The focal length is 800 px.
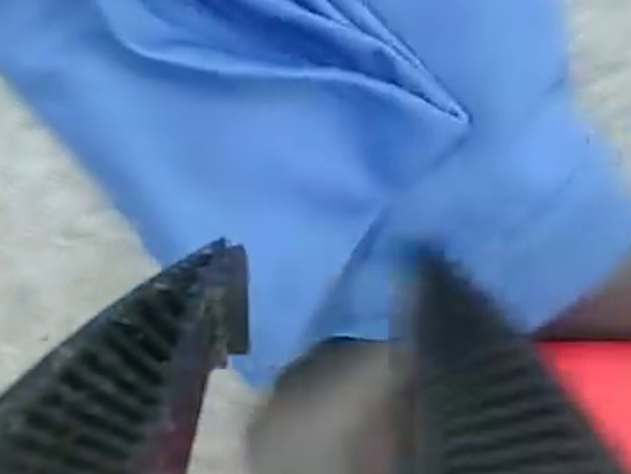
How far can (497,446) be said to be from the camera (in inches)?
3.56

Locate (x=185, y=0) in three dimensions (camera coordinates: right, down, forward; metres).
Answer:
(-0.029, -0.053, 0.176)

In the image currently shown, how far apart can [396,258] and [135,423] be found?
0.370 ft

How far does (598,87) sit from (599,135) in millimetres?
13

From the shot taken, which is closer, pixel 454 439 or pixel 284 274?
pixel 454 439

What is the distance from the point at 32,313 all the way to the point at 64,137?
0.055 meters

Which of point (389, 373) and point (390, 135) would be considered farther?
point (389, 373)

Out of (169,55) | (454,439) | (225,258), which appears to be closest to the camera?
(454,439)

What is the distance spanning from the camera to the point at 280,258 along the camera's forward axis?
192mm

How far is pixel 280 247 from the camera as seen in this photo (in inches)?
7.56

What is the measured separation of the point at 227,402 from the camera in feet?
0.793

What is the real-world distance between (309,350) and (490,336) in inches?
4.55

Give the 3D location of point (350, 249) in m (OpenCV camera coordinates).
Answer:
(0.008, 0.003, 0.193)

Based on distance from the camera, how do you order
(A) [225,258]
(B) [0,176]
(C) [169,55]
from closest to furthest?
(A) [225,258]
(C) [169,55]
(B) [0,176]

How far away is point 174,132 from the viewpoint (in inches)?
7.23

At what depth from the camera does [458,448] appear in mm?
90

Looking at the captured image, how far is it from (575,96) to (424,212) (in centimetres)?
4.8

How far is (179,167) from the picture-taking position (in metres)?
0.186

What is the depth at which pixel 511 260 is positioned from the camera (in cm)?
19.9

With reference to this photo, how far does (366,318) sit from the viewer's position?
0.211 m

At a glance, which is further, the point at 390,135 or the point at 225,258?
the point at 390,135

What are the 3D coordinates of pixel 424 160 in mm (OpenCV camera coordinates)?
(26, -18, 189)

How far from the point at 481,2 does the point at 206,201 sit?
0.079 metres
